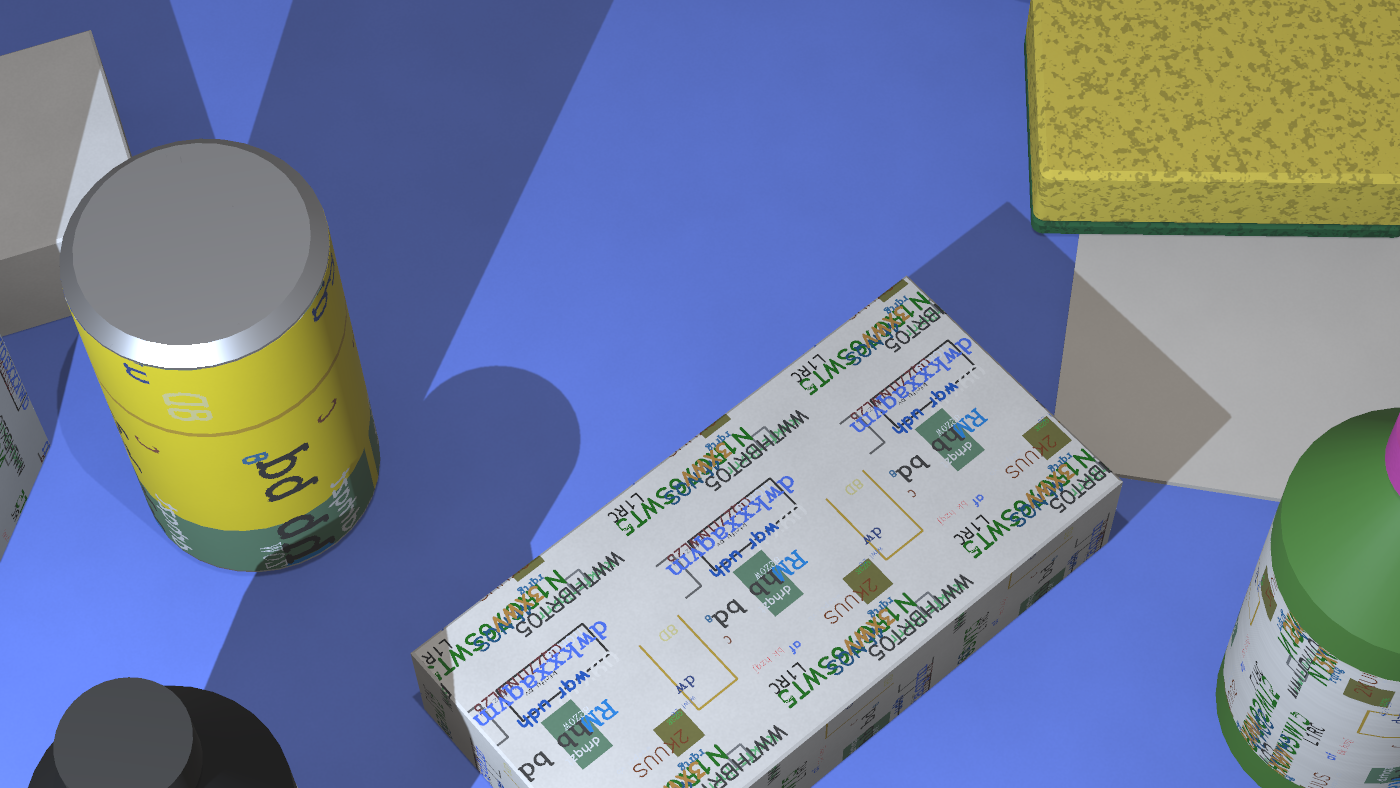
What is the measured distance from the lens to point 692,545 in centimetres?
75.2

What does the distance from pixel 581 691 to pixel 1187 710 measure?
0.165m

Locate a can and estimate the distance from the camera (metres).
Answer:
(225, 351), 0.688 metres

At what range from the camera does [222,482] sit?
740 millimetres

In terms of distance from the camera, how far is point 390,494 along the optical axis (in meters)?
0.803

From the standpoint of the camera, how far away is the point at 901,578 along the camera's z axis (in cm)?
74.6

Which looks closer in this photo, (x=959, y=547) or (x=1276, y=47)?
(x=959, y=547)

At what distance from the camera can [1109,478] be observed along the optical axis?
760 millimetres

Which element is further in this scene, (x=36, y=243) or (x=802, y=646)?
(x=36, y=243)

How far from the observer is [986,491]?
758 millimetres

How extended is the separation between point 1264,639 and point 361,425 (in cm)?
24.3

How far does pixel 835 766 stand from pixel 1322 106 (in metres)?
0.238

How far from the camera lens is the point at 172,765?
61.6 cm

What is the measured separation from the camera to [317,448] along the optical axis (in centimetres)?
74.6

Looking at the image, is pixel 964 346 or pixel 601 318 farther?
pixel 601 318

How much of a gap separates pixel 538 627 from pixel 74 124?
0.208 metres

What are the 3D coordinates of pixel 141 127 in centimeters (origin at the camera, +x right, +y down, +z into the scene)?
(-16.8, -8.0, 86.4)

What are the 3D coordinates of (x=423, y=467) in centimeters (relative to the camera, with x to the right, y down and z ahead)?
(-7.8, 2.1, 80.7)
